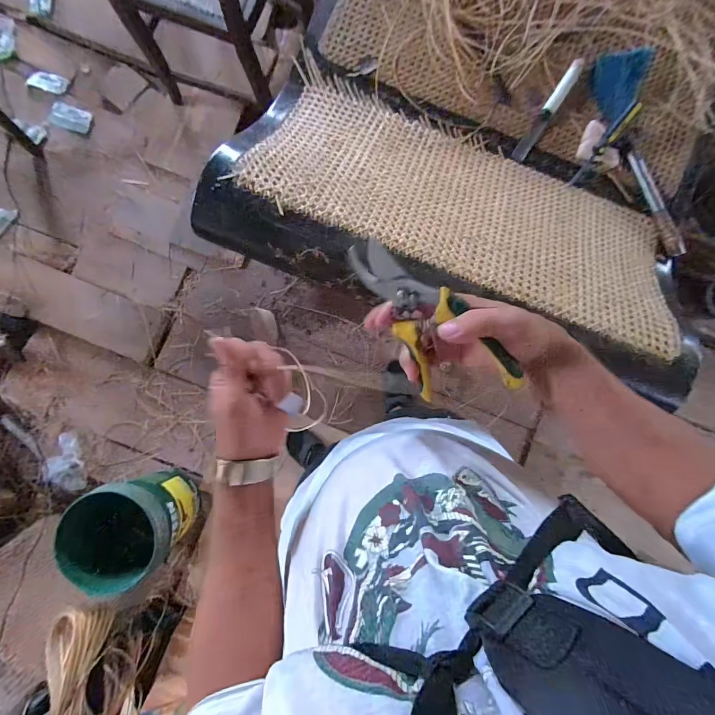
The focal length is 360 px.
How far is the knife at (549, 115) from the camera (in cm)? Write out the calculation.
Edges: (582, 58), (515, 161)
True span across the view ≈ 21.7 cm
Span in the image = sqrt((582 - 515)^2 + (161 - 58)^2) = 123 px
Depth = focal length * true span / span in the image = 360 * 21.7 / 123 = 63.5 cm
